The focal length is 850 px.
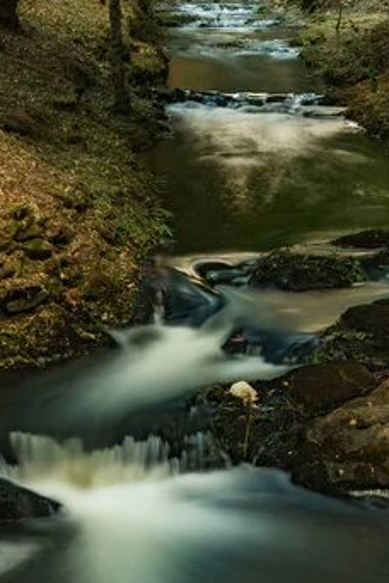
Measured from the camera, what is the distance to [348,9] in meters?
28.0

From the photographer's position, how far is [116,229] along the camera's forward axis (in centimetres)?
1053

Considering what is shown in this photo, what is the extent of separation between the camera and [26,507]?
6319 millimetres

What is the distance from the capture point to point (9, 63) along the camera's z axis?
585 inches

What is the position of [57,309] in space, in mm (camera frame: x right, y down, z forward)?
(-1332, 168, 8383)

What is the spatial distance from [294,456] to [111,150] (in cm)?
826

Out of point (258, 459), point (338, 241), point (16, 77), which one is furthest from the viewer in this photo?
point (16, 77)

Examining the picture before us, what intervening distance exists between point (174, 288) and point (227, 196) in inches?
173

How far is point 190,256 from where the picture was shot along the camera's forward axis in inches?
431

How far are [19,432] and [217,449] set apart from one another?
1.60 metres

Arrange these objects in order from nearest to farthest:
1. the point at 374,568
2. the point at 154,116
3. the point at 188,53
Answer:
1. the point at 374,568
2. the point at 154,116
3. the point at 188,53

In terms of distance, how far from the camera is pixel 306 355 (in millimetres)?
8141

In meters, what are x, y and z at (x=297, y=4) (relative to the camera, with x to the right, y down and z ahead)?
(4.22, -11.75, 33.95)

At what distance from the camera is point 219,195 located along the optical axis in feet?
45.2

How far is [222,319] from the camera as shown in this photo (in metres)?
9.27

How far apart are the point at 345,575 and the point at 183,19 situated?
95.6 feet

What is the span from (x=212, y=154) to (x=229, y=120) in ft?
9.72

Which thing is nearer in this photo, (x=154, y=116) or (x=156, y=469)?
(x=156, y=469)

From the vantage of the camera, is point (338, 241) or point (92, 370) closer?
point (92, 370)

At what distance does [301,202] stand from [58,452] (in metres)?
7.79

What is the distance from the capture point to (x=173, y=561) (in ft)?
19.7

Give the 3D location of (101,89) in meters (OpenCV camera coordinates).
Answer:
(-1.86, -4.03, 16.81)
